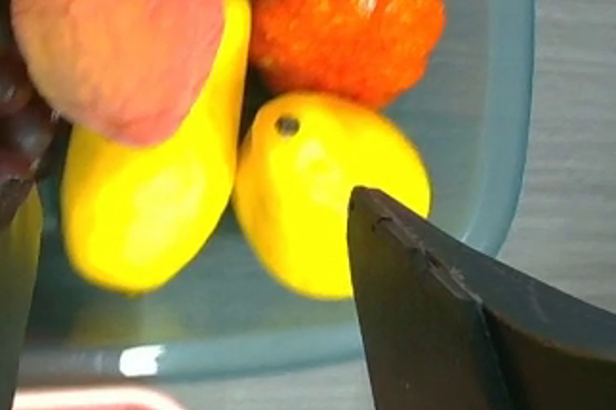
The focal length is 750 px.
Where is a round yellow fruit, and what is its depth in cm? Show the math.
Position in the image: (313, 145)
Endpoints: (256, 255), (384, 118)
Apparent size = sqrt((384 - 256)^2 + (255 - 118)^2) = 187 px
True size ≈ 6.8 cm
Distance = focal length * true size / apparent size = 750 * 6.8 / 187 = 27.3 cm
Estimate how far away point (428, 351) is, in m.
0.097
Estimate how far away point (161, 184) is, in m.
0.259
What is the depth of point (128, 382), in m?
0.247
